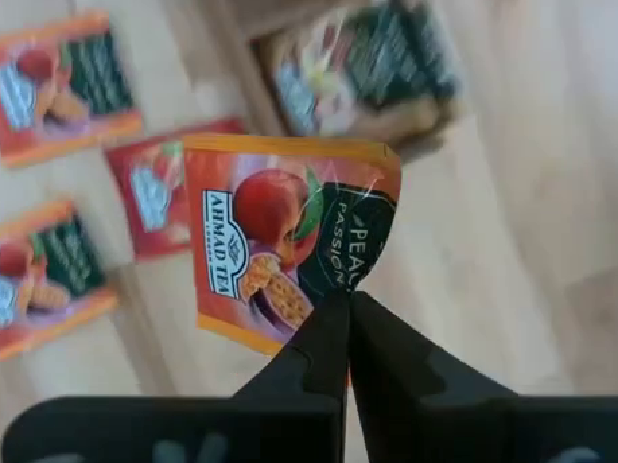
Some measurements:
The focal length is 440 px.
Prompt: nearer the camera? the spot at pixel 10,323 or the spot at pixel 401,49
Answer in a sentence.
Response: The spot at pixel 401,49 sits closer.

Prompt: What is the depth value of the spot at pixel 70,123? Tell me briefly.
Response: 23.1 cm.

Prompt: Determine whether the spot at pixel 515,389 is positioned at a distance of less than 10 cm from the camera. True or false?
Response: false

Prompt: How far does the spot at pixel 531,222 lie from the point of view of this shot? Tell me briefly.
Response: Looks like 27.3 cm.

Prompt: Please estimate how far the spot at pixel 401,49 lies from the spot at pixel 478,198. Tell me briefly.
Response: Around 11.8 cm, point to point.

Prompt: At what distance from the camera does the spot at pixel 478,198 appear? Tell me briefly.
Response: Somewhere near 26.8 cm.

